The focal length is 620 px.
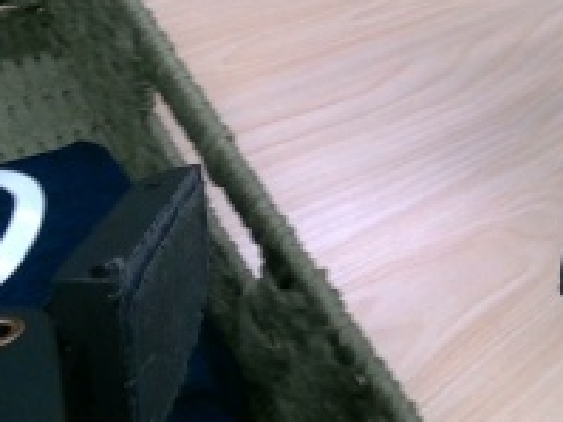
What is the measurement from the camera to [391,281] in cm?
29.3

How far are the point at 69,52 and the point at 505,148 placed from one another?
0.803ft

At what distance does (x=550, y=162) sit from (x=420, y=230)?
0.104m

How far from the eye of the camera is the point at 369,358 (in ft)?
0.471

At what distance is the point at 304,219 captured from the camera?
0.999ft

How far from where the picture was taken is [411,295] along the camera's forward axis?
290 mm

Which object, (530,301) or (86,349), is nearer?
(86,349)

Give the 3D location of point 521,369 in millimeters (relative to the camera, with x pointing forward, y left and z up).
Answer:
(278, -111, -73)

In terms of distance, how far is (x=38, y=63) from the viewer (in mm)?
327

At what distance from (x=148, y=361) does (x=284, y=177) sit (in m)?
0.241

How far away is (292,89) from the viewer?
1.149 ft

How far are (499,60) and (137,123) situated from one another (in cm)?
25.9

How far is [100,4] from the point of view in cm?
22.0

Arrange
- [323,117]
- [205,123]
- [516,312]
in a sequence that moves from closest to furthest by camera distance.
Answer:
[205,123] < [516,312] < [323,117]

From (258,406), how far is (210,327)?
3.4cm

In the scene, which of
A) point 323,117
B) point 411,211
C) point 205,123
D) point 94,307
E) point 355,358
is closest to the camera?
point 94,307

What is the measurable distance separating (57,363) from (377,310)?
9.09 inches

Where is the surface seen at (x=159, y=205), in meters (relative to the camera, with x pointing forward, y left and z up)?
(0.088, 0.017, 0.001)

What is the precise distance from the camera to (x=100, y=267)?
0.073m

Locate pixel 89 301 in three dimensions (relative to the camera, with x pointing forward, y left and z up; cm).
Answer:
(7.1, 2.1, -1.0)

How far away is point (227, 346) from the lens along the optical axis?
23.4cm

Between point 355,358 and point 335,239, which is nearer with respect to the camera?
point 355,358

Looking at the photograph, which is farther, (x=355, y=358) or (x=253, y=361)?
(x=253, y=361)
